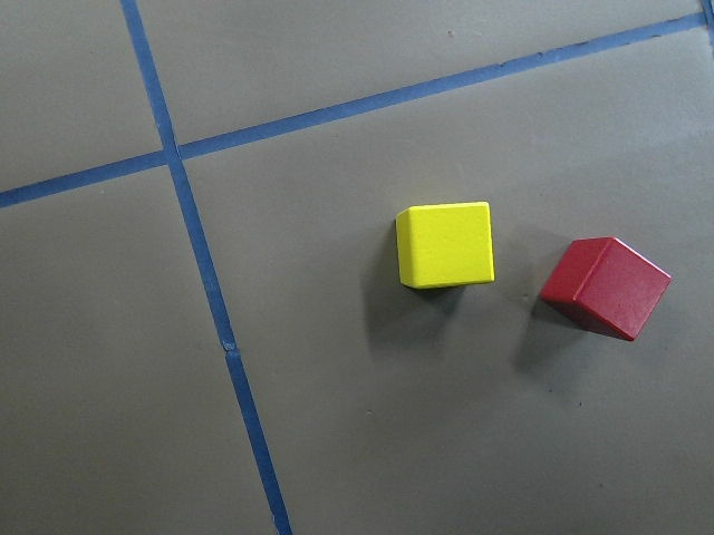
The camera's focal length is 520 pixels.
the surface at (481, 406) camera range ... 36.3 cm
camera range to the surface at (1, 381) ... 33.2 cm
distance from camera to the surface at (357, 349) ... 35.5 cm
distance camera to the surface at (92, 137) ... 33.9 cm
